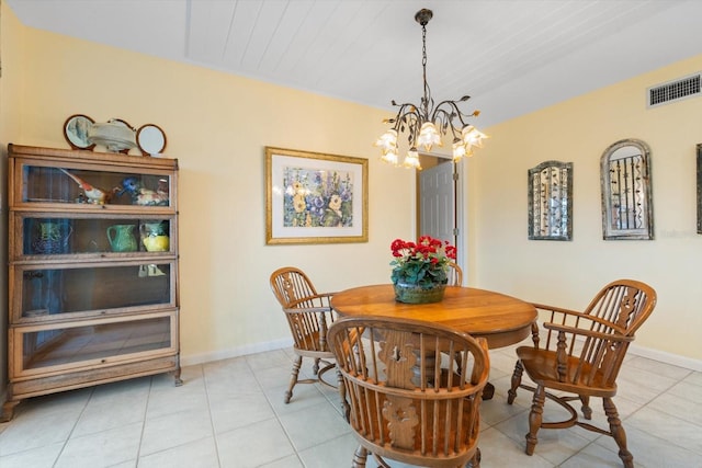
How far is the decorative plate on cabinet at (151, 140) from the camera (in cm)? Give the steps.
Endpoints: (150, 123), (150, 156)
True size ≈ 26.9 cm
Size in pixels = 156 - 123 = 33 px
Focal length ≈ 300 px
Distance = focal length · true size / size in pixels = 300 · 26.9 / 33 = 244.5 cm
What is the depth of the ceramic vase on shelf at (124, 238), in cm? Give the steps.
Endpoints: (107, 238), (136, 238)
True size ≈ 22.1 cm
Size in pixels = 136 - 107 = 29 px
Distance = focal length · true size / size in pixels = 300 · 22.1 / 29 = 228.6 cm
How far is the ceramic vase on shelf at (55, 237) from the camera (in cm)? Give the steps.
Endpoints: (33, 244), (70, 243)
True size ≈ 24.3 cm
Size in pixels = √((70 - 33)² + (244 - 243)²) = 37 px
Distance = focal length · true size / size in pixels = 300 · 24.3 / 37 = 197.0 cm
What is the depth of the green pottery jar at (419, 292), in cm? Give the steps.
Endpoints: (394, 293), (444, 294)
True size ≈ 29.5 cm
Size in pixels = √((444 - 394)² + (294 - 293)²) = 50 px
Distance = focal length · true size / size in pixels = 300 · 29.5 / 50 = 177.0 cm
